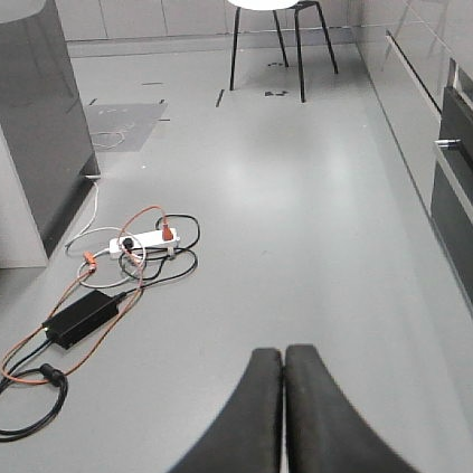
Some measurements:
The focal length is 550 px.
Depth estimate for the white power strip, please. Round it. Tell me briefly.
In this image, the depth of the white power strip is roughly 1.8 m.
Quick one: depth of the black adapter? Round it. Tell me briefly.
The black adapter sits 1.5 m from the camera.
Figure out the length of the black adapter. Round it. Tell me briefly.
End to end, the black adapter spans about 0.2 m.
